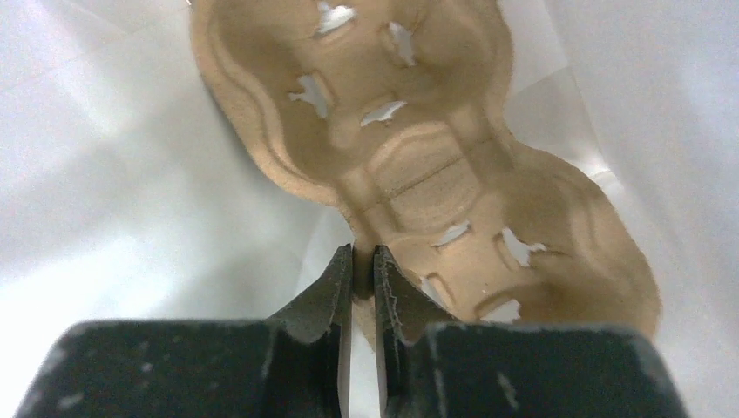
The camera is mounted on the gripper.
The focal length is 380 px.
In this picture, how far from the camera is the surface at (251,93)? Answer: 14.0 centimetres
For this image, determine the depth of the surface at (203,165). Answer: 17.5 centimetres
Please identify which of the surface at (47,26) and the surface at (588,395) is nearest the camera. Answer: The surface at (588,395)
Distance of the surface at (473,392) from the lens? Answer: 3.1 centimetres
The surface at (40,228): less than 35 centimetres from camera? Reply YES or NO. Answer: YES
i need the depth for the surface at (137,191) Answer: 16.3 centimetres
